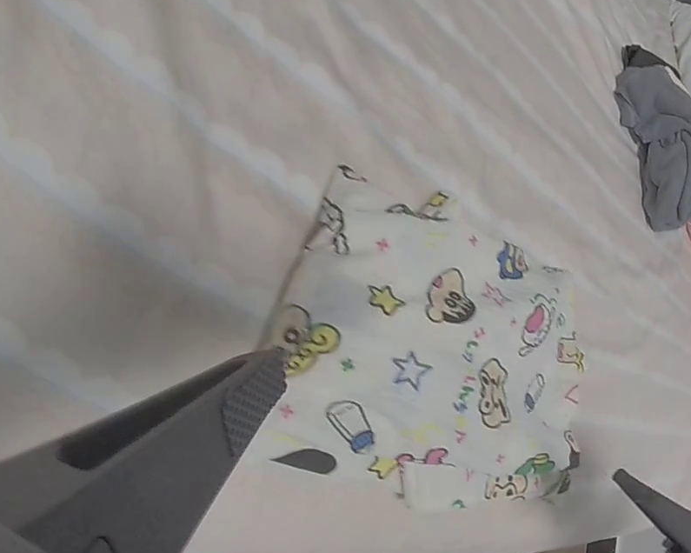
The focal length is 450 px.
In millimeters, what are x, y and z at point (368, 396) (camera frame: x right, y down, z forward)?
(11, 68, 268)

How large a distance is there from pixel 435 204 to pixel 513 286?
91 millimetres

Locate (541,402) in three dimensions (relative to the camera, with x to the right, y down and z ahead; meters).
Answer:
(0.158, 0.114, 0.369)

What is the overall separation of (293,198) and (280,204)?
0.010m

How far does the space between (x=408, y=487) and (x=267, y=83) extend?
0.282 m

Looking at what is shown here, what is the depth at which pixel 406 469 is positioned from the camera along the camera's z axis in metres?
0.305

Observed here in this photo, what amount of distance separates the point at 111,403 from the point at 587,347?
0.464m

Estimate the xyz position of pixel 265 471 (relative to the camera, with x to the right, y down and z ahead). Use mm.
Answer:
(-49, 113, 273)

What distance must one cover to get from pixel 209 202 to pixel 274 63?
0.105 meters

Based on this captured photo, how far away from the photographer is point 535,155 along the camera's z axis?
0.453 m

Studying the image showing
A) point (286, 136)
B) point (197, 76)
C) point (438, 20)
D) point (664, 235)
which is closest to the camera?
point (197, 76)

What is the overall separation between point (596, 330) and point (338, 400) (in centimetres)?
38.3

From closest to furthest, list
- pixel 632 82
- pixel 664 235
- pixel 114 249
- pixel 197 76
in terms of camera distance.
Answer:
pixel 114 249 < pixel 197 76 < pixel 632 82 < pixel 664 235

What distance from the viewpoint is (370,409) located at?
10.59 inches

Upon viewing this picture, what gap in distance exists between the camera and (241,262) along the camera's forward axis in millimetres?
275

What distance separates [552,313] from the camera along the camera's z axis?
1.219 ft

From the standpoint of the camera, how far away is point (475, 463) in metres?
0.307

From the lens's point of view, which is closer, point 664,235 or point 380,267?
point 380,267

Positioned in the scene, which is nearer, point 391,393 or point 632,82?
point 391,393

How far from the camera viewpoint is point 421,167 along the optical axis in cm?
35.9

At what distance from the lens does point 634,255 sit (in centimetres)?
58.7

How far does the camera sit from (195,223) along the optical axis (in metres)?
0.261
